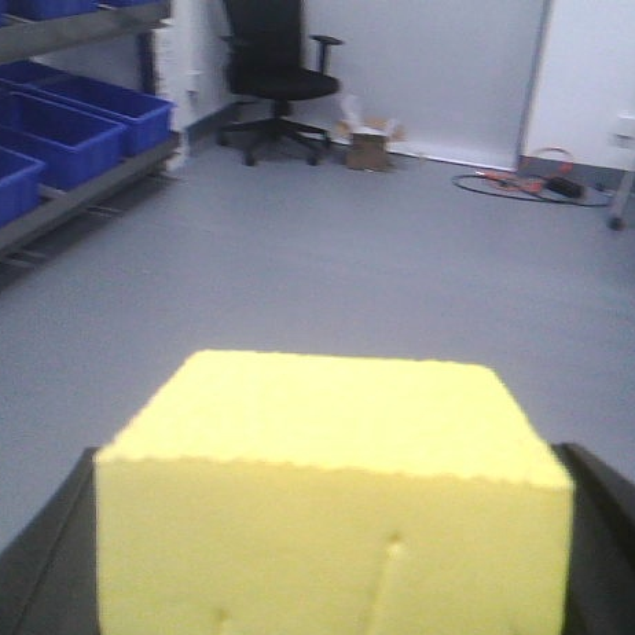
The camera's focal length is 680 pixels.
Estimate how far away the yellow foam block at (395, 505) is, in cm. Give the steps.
Physical span ≈ 5.5 cm
Opposite edges: (96, 505), (572, 505)
Apparent span = 572 − 96 = 476 px
Depth = focal length × physical span / apparent span = 680 × 5.5 / 476 = 7.9 cm
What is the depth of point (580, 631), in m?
0.086
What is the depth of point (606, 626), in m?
0.085
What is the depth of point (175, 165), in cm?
342.1
